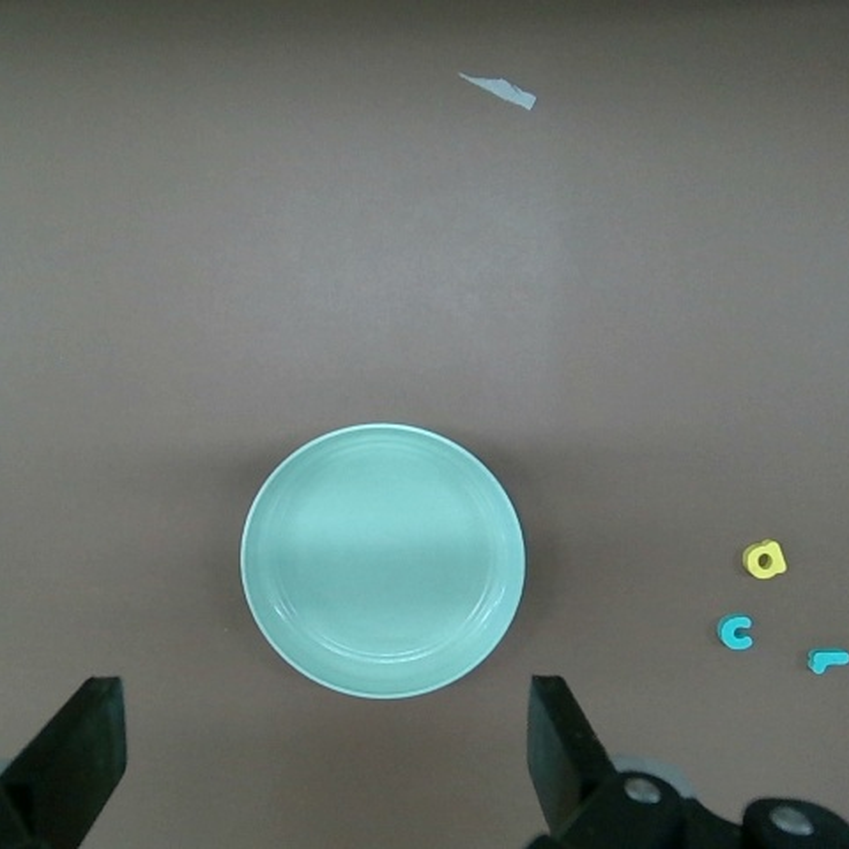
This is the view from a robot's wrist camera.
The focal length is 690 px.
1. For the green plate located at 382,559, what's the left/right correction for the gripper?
right 0.7 in
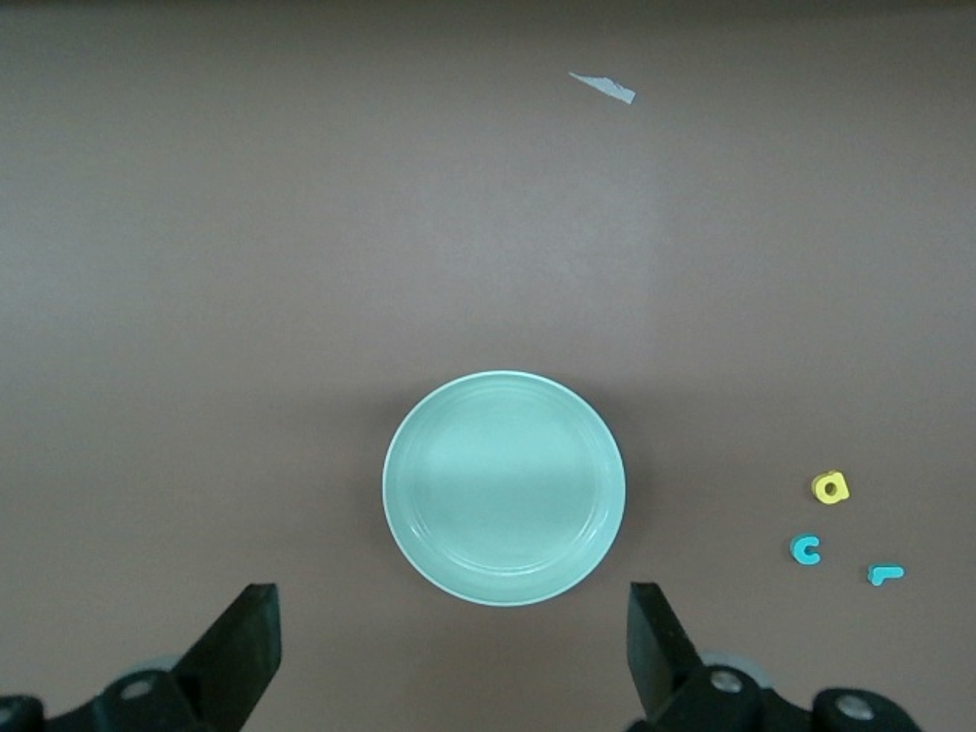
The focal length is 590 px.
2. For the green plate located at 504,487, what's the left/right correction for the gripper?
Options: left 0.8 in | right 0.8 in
right 0.8 in
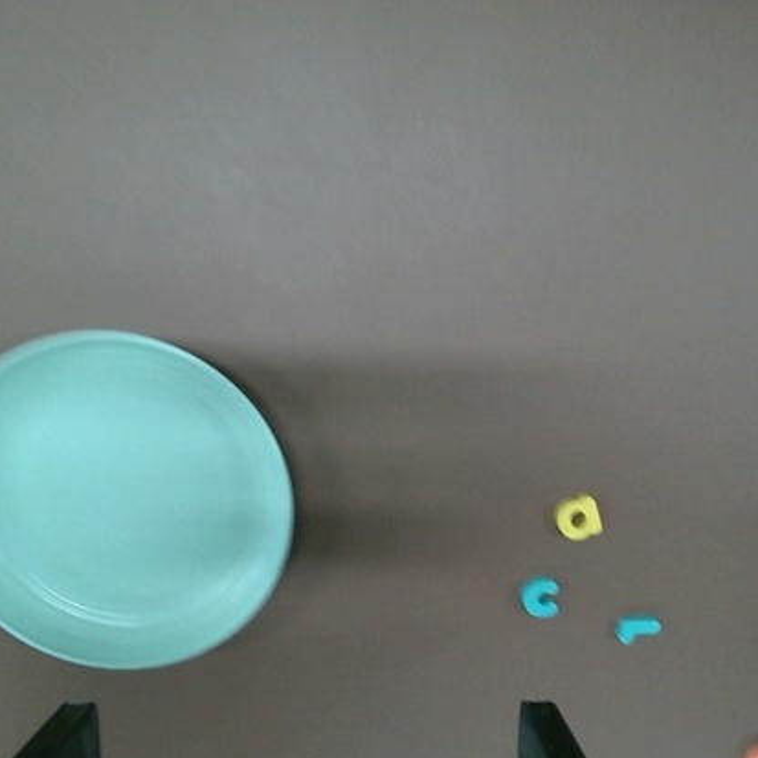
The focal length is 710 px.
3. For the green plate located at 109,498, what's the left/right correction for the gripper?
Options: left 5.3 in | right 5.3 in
left 5.3 in
